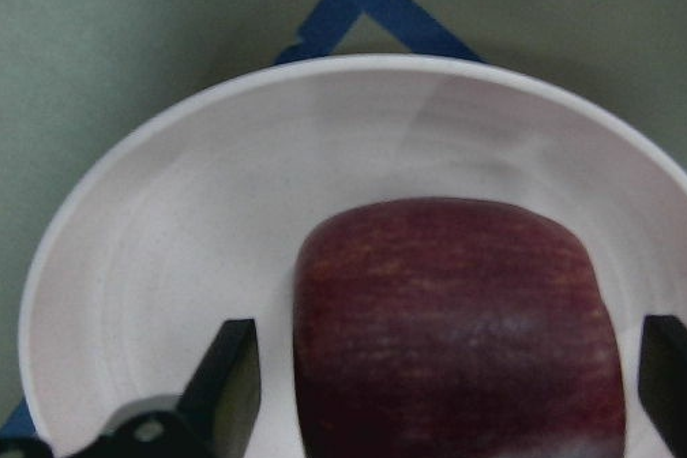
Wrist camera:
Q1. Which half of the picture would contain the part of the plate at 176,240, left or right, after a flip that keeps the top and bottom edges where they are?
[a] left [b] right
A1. [b] right

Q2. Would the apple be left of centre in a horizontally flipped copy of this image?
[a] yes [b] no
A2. [a] yes

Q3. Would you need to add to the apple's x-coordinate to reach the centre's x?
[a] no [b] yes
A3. [a] no

